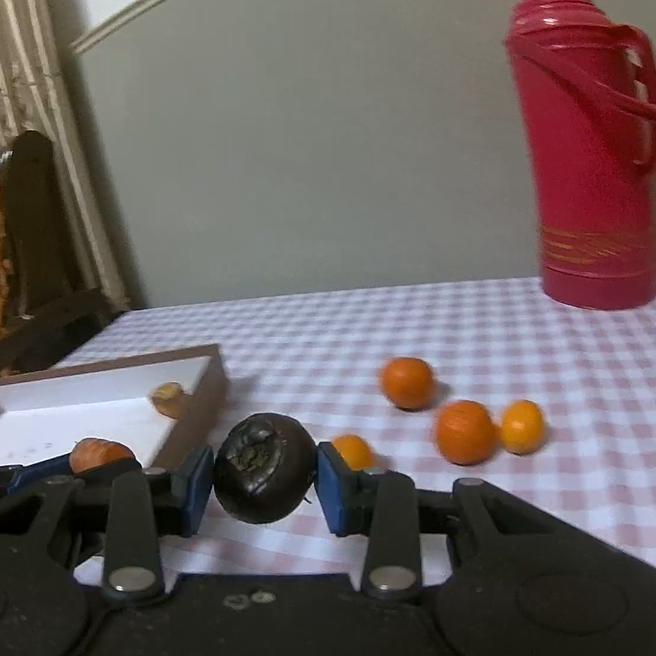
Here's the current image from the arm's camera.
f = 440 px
Q1. Consider two claims. First: the orange-brown fruit at pixel (408, 380) is farther from the lens than the wrinkled dark fruit at pixel (266, 463). Second: the wrinkled dark fruit at pixel (266, 463) is farther from the lens than the orange-brown fruit at pixel (408, 380). Which one is wrong, the second claim or the first claim?
[A] the first claim [B] the second claim
A1. B

Q2. Suppose the orange-brown fruit at pixel (408, 380) slid a tiny bit left within the picture. Would its on-screen distance from the wrinkled dark fruit at pixel (266, 463) grow?
[A] yes [B] no
A2. B

Q3. Imagine a barrier running down the right edge of the frame. Which would be nearer to it sideways, the orange-brown fruit at pixel (408, 380) or the wrinkled dark fruit at pixel (266, 463)?
[A] the orange-brown fruit [B] the wrinkled dark fruit
A3. A

